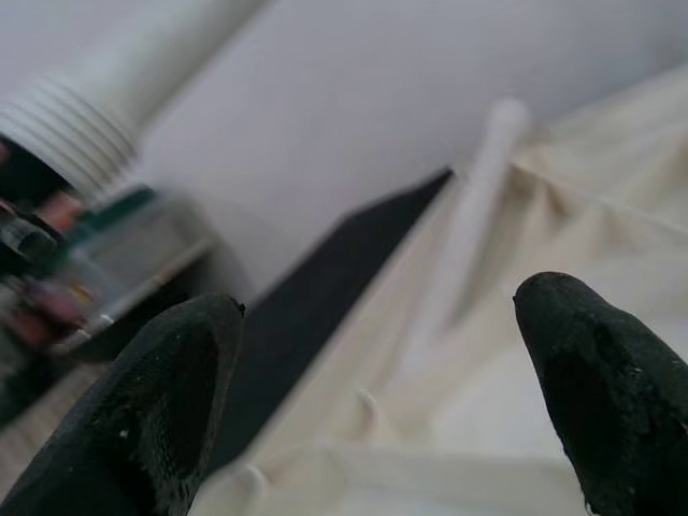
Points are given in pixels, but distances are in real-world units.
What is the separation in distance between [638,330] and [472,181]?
0.317 metres

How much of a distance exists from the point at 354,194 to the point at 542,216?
57.8 centimetres

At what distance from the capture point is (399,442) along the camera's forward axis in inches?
7.55

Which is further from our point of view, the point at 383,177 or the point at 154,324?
the point at 383,177

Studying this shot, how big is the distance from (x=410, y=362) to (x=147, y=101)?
0.608ft

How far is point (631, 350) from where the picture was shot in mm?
63

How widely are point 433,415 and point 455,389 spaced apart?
0.62 inches

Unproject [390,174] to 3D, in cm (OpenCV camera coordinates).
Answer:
(8.4, -14.7, 81.2)

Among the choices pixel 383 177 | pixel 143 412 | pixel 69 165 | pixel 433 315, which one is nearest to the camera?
pixel 143 412

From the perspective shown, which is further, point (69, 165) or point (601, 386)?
point (69, 165)

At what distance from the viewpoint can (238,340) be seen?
0.095m

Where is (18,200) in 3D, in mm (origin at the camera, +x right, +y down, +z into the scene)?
(-139, -23, 186)

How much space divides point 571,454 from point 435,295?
7.75 inches

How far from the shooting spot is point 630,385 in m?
0.062

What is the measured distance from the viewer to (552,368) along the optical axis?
0.268 ft

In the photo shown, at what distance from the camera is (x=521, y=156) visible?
394mm

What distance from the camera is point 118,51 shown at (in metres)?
0.207

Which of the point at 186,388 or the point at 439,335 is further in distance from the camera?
the point at 439,335

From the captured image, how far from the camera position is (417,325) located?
0.252 metres

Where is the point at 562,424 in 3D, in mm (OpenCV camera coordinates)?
(39, 30, 78)

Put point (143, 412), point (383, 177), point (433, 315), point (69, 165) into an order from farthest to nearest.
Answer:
point (383, 177) > point (433, 315) > point (69, 165) > point (143, 412)

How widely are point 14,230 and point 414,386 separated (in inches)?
7.59

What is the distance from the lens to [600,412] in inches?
2.70
